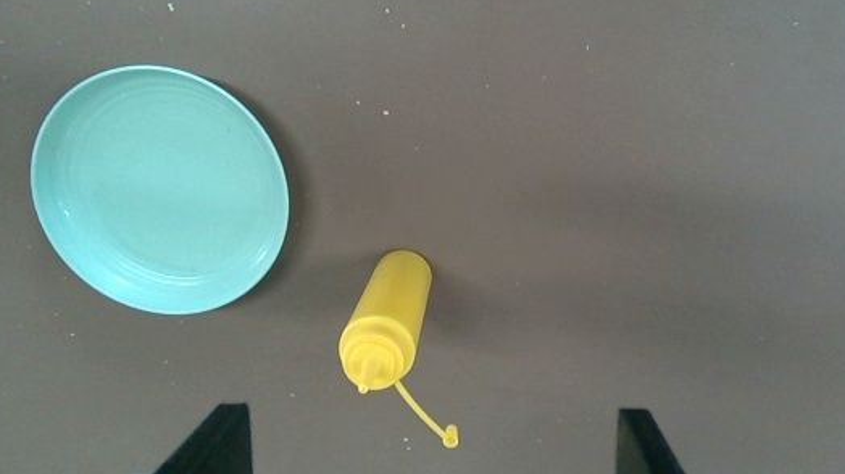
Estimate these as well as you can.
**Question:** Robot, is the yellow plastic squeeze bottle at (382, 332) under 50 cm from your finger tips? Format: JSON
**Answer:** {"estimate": true}

